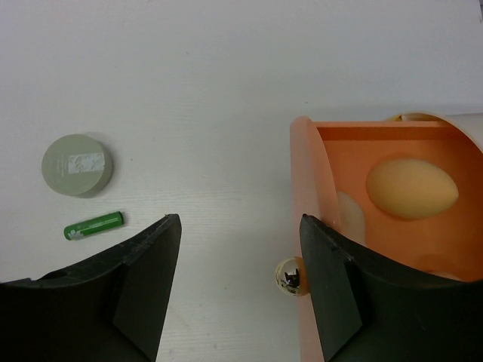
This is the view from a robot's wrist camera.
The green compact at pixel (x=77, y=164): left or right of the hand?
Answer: left
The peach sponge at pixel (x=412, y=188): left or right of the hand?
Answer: right
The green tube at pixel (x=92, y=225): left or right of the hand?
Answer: left
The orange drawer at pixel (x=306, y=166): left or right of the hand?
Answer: right
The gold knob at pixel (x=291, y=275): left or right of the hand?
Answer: right
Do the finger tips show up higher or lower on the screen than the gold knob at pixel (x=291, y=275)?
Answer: higher
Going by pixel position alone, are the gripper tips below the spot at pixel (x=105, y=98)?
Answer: yes
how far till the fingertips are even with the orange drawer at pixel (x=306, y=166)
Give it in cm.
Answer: 3.8 cm
